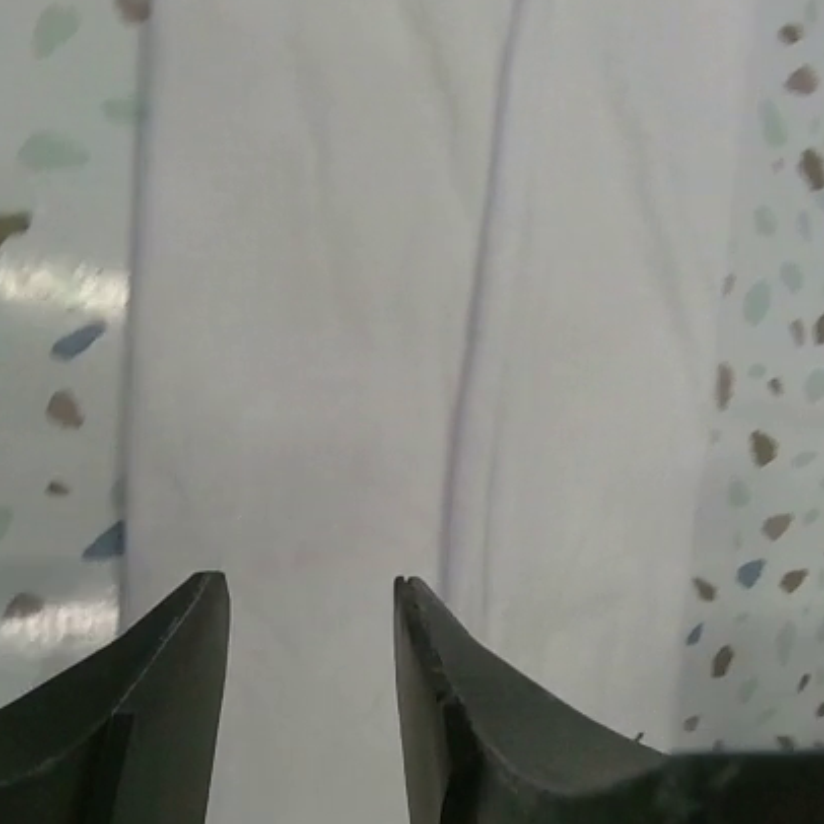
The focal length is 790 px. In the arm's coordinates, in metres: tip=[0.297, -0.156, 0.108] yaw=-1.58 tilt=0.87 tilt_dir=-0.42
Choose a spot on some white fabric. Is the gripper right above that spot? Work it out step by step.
White fabric: pixel (435, 201)
Where the gripper would land: (179, 524)
Gap right in the picture: about 0.086 m
Gap up in the picture: about 0.104 m
Picture right, in the arm's axes = (cos(yaw), sin(yaw)) = (cos(-1.58), sin(-1.58)) = (-0.009, -1.000)
Picture up, in the arm's axes = (-sin(yaw), cos(yaw)) = (1.000, -0.009)
Move = gap right * picture right + gap up * picture up = 0.086 * (-0.009, -1.000) + 0.104 * (1.000, -0.009) = (0.103, -0.087) m
Goal = tip + move = (0.297, -0.156) + (0.103, -0.087) = (0.400, -0.243) m
Length of the move = sqrt(0.103^2 + (-0.087)^2) = 0.135 m
Lined up (within 0.02 m)? 0.135 >= 0.02, so no
